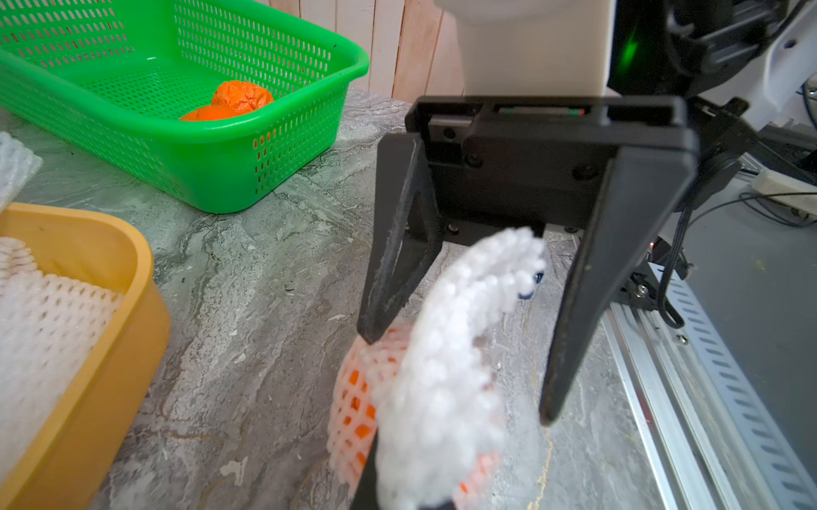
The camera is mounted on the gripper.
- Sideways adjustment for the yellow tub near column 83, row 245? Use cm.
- That's 18.1 cm to the left.
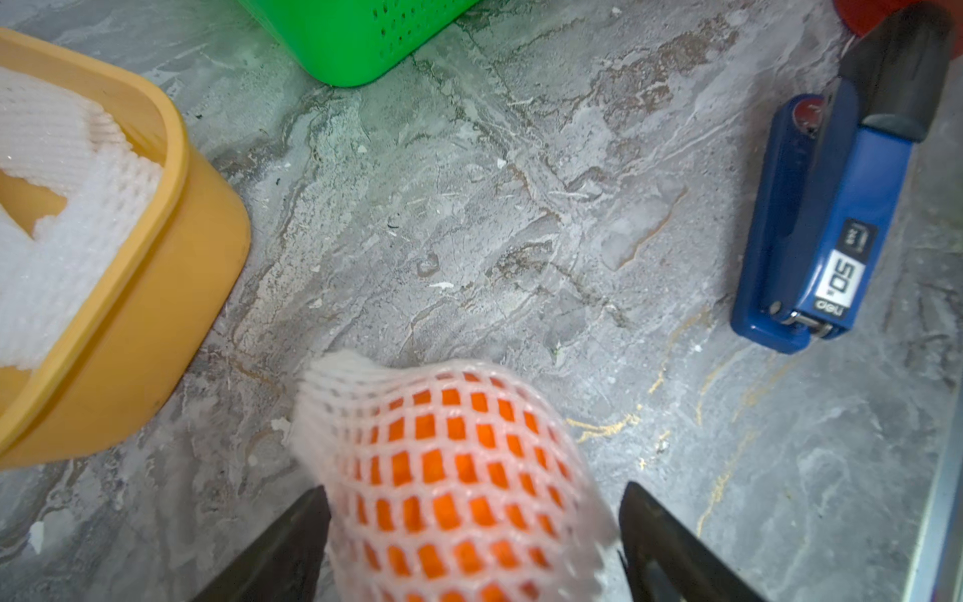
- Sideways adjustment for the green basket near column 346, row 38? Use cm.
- That's 6.7 cm to the left.
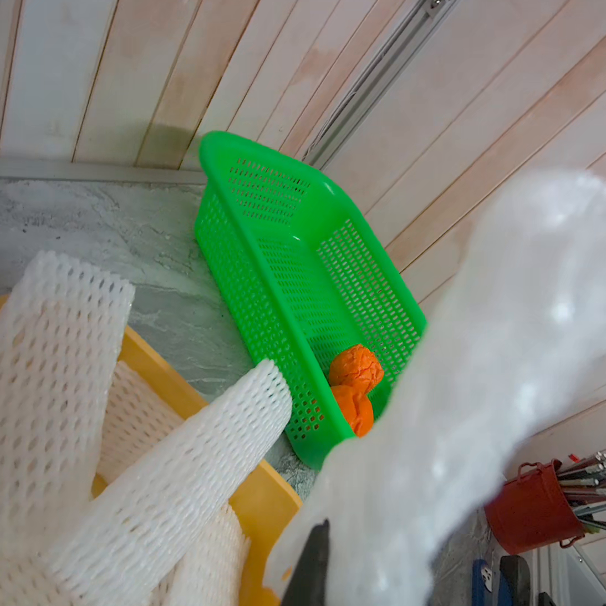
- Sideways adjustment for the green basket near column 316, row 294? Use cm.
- That's 5.2 cm to the left.
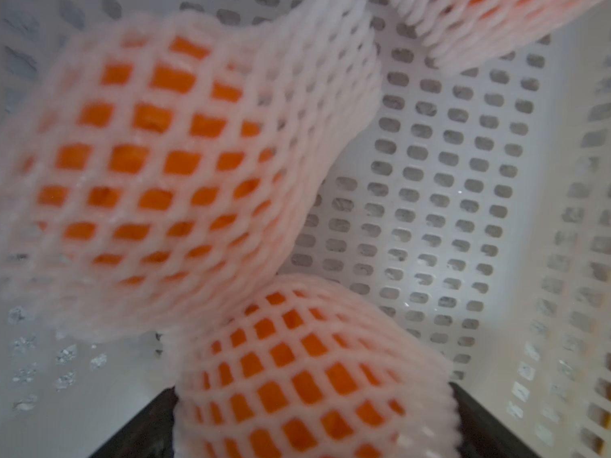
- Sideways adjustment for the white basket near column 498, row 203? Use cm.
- That's 9.5 cm to the right.
